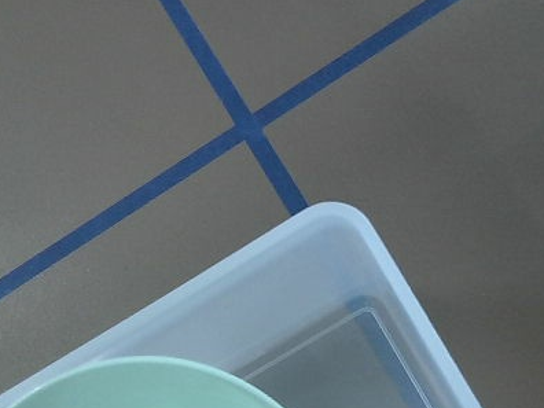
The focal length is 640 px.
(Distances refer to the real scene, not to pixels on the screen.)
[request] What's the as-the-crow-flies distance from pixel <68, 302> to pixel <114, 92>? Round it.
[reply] 11 centimeters
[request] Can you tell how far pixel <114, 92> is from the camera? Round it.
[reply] 35 centimeters
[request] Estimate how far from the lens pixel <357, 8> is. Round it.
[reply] 33 centimeters
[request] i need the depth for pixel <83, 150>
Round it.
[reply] 35 centimeters
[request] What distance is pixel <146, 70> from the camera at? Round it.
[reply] 35 centimeters
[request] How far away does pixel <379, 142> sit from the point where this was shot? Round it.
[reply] 30 centimeters
